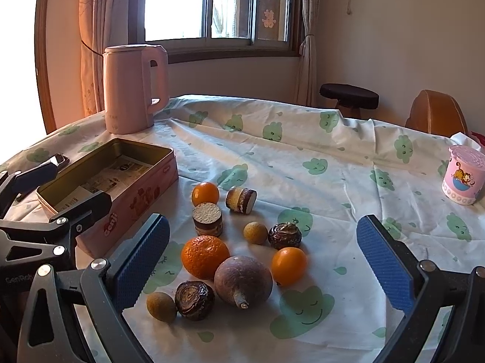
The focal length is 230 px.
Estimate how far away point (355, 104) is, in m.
1.930
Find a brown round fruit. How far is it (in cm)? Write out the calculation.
Pixel: (254, 231)
Edge pixels: (244, 227), (266, 238)
Size in pixels = sqrt((266 - 244)^2 + (238 - 227)^2) = 25 px
Physical size: about 2.6 cm
Depth = focal length * physical size / size in pixels = 230 * 2.6 / 25 = 23.9 cm
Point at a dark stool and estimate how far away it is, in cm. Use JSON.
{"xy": [353, 98], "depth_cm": 189.6}
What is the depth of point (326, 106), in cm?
250.9
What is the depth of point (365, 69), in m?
2.204
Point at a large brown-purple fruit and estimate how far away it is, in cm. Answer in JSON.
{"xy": [242, 279], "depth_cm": 15.3}
